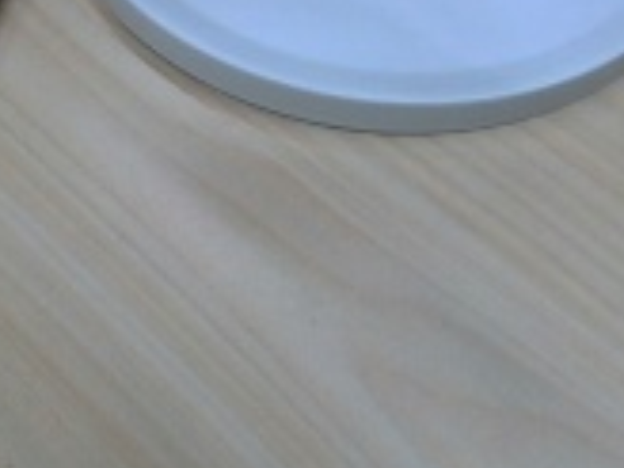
Q: Pixel 397,1 vs pixel 386,363, which is nearer the lens?
A: pixel 386,363
Q: hey which is further back, pixel 249,146 or pixel 466,458
A: pixel 249,146
Q: Please identify which of pixel 138,386 and pixel 450,116 is nearest the camera.
A: pixel 138,386
Q: Find the distance between pixel 606,207 and the camera. Report lengths in inches. Leave out the unit.
A: 9.4
